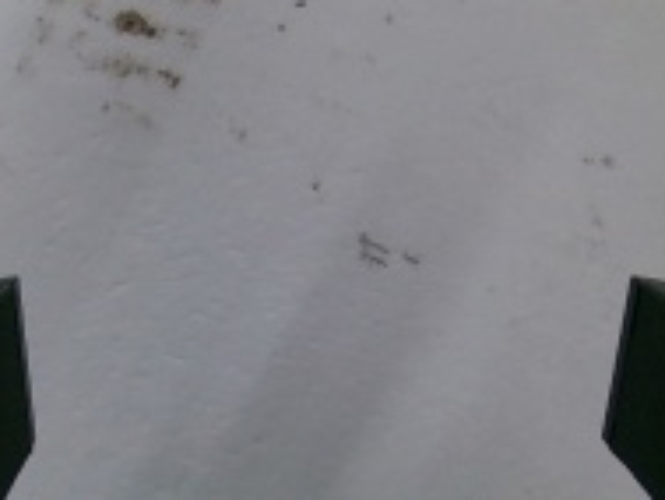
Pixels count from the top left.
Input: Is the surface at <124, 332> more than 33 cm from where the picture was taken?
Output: No
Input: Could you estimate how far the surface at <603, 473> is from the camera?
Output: That's 20 cm.
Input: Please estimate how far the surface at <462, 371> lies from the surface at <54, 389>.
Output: ~10 cm
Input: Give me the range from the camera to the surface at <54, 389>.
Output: I'd estimate 19 cm.
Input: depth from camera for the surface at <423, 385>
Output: It's roughly 19 cm from the lens.
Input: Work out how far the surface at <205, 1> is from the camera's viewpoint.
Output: Estimated at 19 cm.
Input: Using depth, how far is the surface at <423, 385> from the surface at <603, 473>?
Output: Approximately 5 cm.
